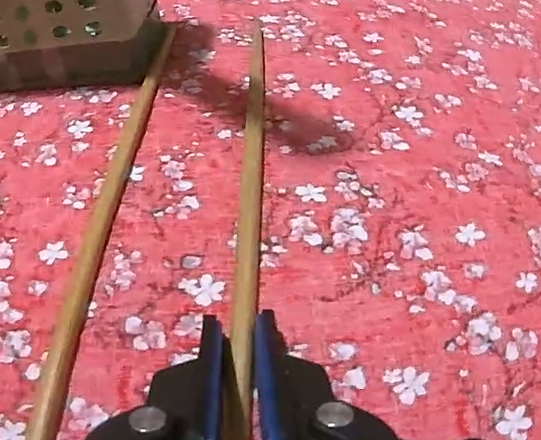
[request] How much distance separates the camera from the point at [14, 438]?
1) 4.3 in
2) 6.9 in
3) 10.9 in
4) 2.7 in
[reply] 1) 4.3 in
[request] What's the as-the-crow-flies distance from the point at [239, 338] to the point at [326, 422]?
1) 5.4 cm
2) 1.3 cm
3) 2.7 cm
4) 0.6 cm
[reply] 1) 5.4 cm
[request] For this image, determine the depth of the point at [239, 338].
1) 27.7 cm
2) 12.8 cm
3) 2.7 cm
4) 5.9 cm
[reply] 2) 12.8 cm
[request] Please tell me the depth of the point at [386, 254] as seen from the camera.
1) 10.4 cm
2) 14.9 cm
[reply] 2) 14.9 cm
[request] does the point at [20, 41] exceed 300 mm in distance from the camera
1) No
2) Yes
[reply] 1) No
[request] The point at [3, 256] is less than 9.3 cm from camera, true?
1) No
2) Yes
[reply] 1) No
